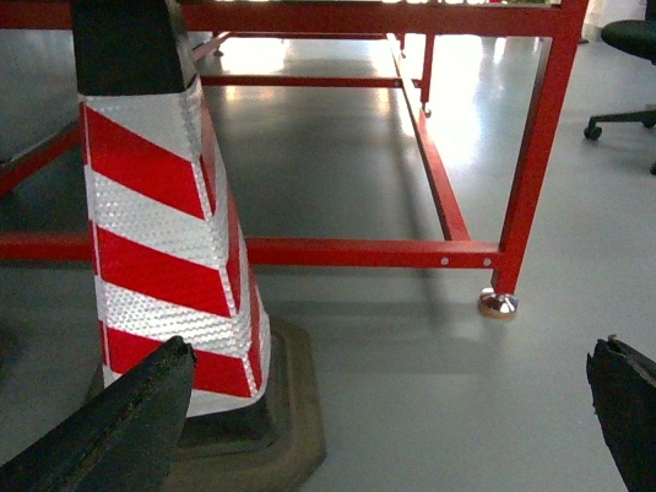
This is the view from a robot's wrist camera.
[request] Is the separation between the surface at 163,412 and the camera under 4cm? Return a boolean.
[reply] False
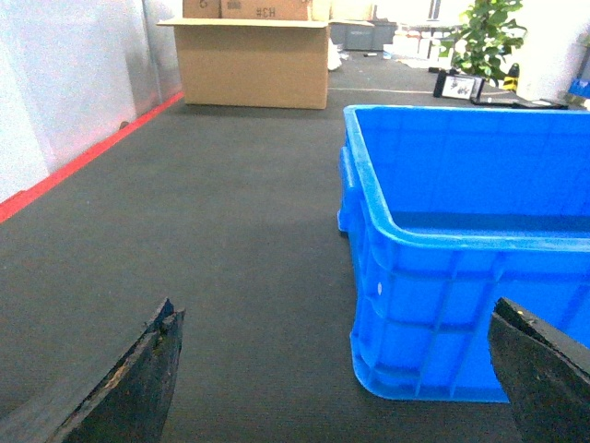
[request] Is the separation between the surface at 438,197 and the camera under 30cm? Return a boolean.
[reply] False
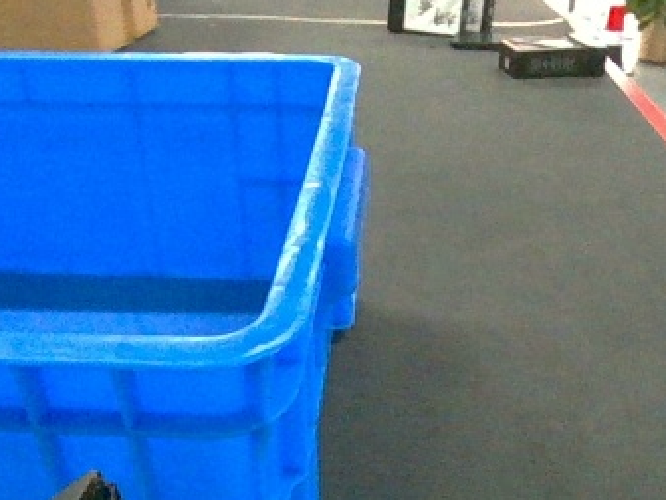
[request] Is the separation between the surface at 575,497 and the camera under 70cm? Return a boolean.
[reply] True
